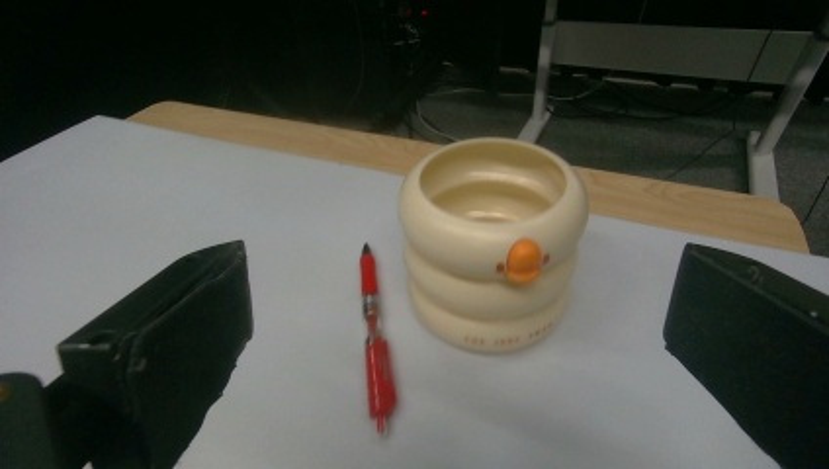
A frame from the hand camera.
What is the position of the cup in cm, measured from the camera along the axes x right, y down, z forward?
[3.9, 1.0, 20.2]
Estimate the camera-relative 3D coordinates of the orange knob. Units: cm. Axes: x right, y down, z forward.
[5.1, 1.1, 19.7]
